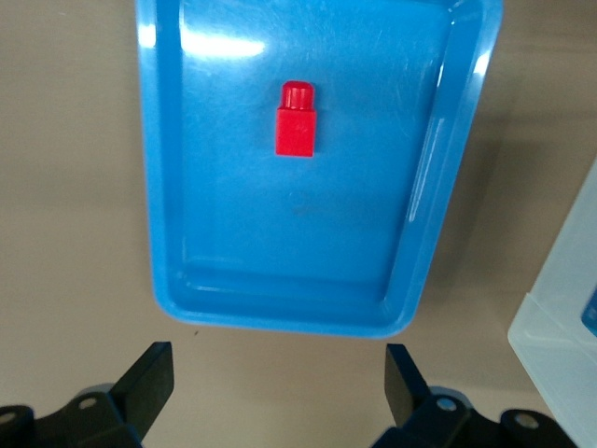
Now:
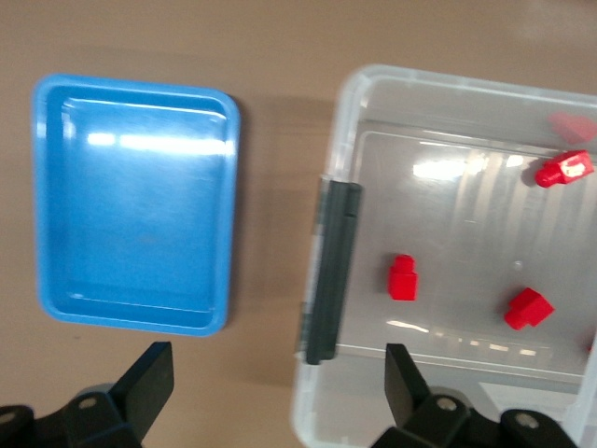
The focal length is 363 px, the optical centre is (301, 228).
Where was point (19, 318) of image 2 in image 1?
[116, 307]
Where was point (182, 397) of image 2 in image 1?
[326, 392]
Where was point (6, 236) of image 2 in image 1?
[92, 201]
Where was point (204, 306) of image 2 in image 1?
[376, 298]
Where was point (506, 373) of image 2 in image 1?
out of view
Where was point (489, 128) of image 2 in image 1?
out of view
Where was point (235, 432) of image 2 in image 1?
[383, 425]
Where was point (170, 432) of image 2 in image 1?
[306, 426]
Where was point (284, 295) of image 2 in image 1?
[481, 281]
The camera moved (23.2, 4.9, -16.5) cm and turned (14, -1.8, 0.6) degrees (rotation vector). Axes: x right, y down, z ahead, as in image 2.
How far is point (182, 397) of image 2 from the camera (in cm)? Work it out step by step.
Match in image 1: (326, 392)
Lens distortion: small
Without the rotation = (326, 392) rotated by (-14, 1.8, -0.6) degrees = (345, 515)
Disparity in x = 345 − 182 = 163 px
Pixels from centre = 345 − 301 = 44 px
Depth = (focal length × move right − pixels from centre × move ahead) / disparity = (363 × 23.2 − 44 × (-16.5)) / 163 = (8421.6 − (-726)) / 163 = 9147.6 / 163 = 56.1 cm
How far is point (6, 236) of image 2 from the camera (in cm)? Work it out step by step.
Match in image 1: (92, 201)
Lens distortion: small
Without the rotation = (92, 201) rotated by (-14, 1.8, -0.6) degrees = (105, 292)
Disparity in x = 105 − 6 = 99 px
Pixels from centre = 105 − 301 = -196 px
Depth = (focal length × move right − pixels from centre × move ahead) / disparity = (363 × 23.2 − (-196) × (-16.5)) / 99 = (8421.6 − 3234) / 99 = 5187.6 / 99 = 52.4 cm
